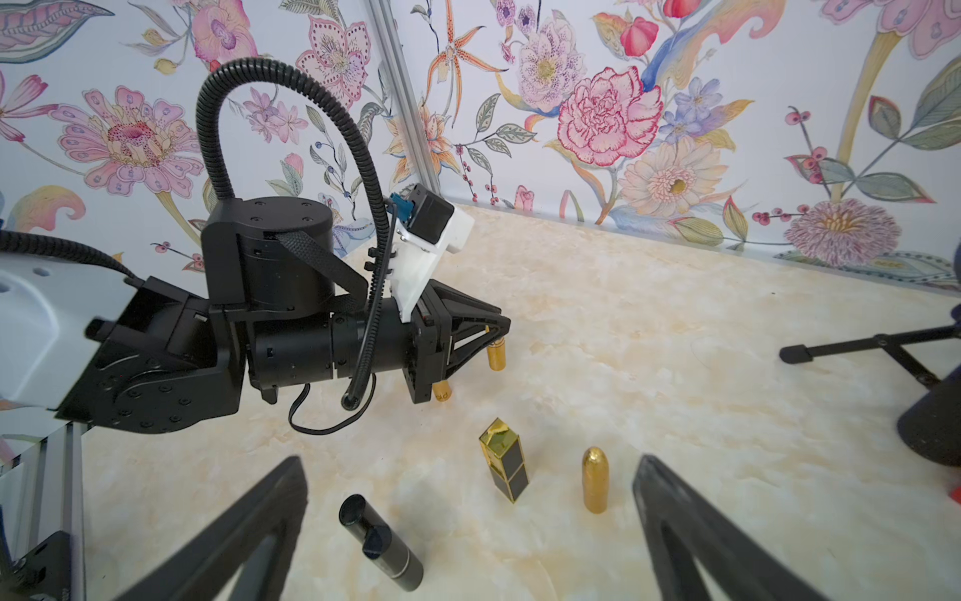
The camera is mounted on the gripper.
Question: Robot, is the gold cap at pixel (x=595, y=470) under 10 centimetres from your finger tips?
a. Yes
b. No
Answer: b

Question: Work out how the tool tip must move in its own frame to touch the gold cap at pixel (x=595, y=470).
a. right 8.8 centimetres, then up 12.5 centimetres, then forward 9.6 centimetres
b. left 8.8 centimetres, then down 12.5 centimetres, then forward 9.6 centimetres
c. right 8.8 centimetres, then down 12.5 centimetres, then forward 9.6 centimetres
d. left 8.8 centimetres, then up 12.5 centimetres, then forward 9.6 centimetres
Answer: c

